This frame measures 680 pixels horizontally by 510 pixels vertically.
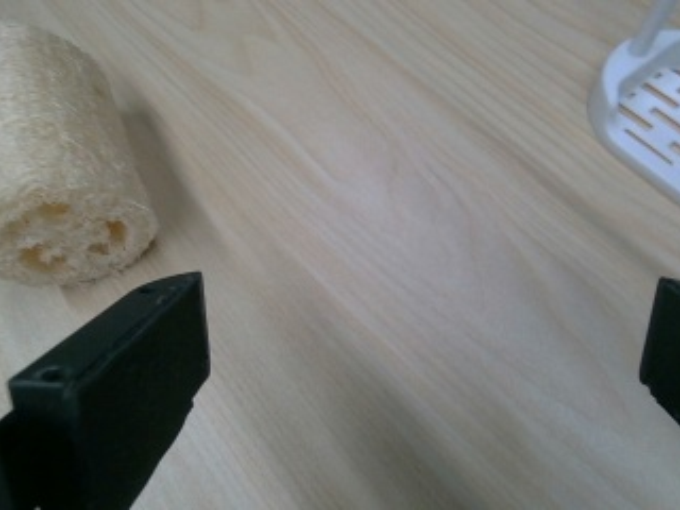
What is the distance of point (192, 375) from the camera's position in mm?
83

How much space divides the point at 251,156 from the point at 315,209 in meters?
0.037

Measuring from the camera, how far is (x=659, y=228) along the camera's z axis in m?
0.157

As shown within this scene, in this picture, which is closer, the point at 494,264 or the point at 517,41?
the point at 494,264

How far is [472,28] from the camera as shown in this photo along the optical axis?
210 mm

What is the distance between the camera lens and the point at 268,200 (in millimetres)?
177

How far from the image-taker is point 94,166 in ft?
0.453

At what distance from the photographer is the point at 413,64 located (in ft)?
0.663

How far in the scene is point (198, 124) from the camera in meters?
0.196

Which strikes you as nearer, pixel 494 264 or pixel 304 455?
pixel 304 455

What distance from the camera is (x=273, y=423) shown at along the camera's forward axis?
141 mm

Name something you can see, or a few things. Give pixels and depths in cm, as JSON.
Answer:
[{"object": "loofah sponge", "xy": [41, 154], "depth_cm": 13.2}]

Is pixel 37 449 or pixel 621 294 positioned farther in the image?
pixel 621 294

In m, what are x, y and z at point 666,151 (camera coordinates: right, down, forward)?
(0.126, -0.040, 0.168)

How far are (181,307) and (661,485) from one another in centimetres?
13.7

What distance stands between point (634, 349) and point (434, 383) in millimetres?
65

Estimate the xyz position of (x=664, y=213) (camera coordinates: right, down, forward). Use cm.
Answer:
(11.9, -1.5, 15.9)

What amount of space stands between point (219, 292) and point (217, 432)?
0.149 ft
